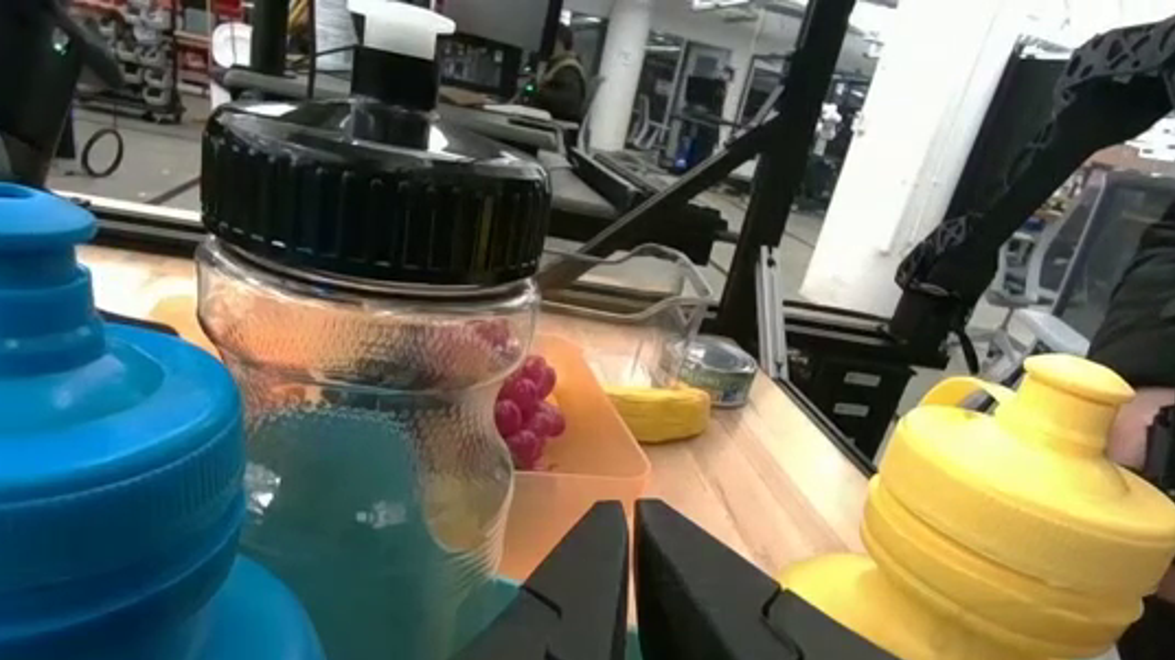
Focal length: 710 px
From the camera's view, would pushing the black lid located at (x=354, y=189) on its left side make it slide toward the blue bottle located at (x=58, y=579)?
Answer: no
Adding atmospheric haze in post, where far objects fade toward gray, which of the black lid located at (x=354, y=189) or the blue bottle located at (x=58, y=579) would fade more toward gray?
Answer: the black lid
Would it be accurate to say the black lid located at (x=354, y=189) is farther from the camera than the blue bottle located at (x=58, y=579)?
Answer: yes
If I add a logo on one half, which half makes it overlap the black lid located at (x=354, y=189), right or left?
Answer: left
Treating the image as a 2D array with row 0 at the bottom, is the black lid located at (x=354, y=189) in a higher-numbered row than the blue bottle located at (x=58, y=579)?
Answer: yes
